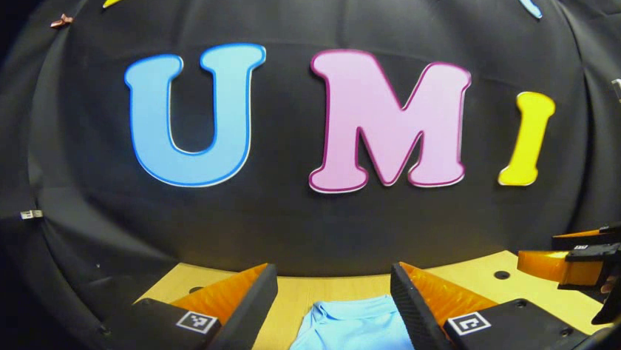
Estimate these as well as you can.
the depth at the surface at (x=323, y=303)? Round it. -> 47 centimeters
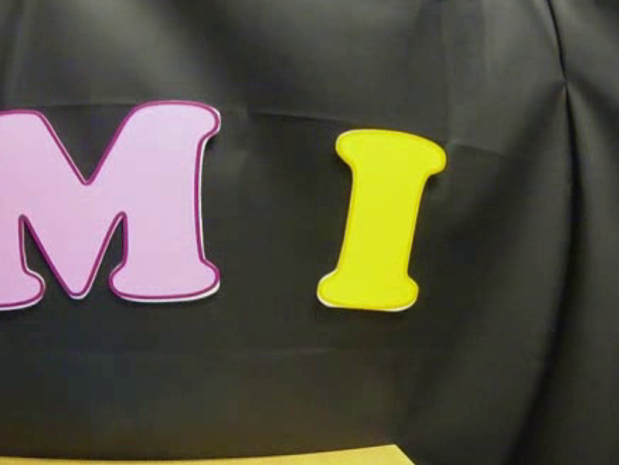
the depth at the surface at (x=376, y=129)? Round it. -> 66 centimeters
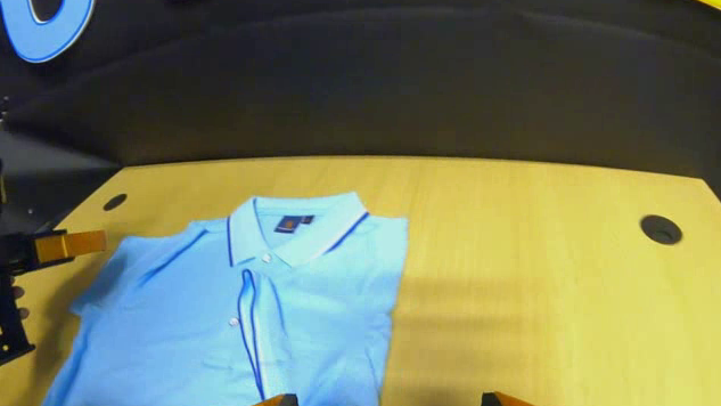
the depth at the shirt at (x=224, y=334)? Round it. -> 29 centimeters
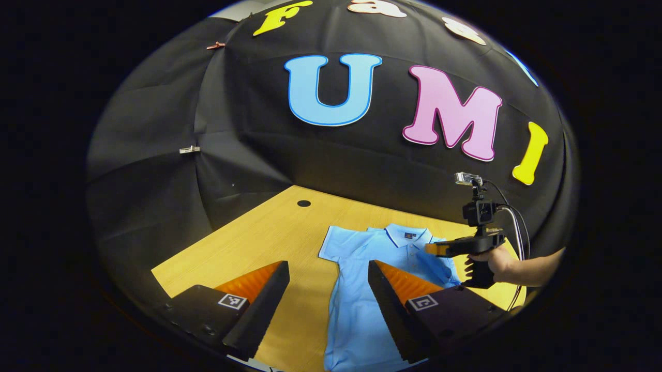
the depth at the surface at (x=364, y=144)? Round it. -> 51 centimeters
